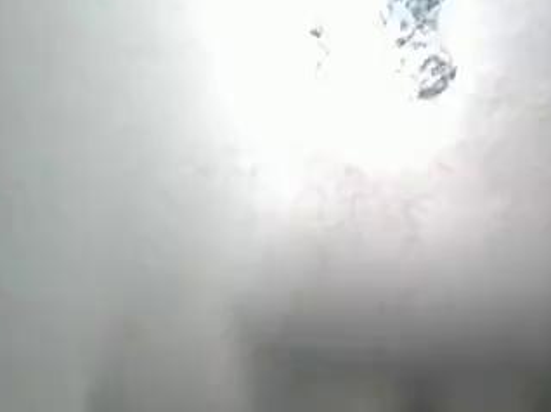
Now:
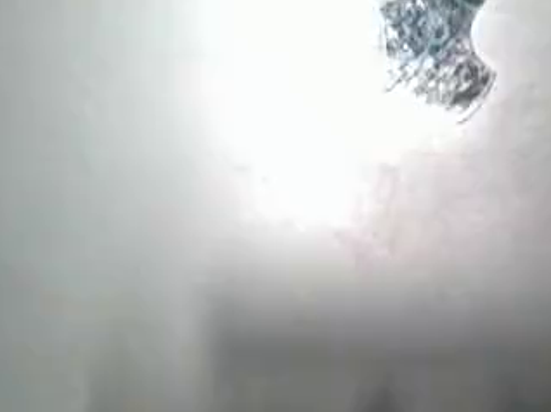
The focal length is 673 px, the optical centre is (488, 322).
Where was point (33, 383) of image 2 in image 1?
out of view
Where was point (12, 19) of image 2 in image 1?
out of view
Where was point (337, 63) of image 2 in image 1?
out of view
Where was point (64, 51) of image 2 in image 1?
out of view
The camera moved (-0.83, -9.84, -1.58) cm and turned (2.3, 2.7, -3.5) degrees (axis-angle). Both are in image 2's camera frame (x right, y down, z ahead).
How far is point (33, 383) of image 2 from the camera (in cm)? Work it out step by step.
In image 1: out of view, so can't triangulate
Depth ≈ 13.4 cm
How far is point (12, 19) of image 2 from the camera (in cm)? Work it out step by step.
In image 1: out of view, so can't triangulate
Depth ≈ 12.2 cm
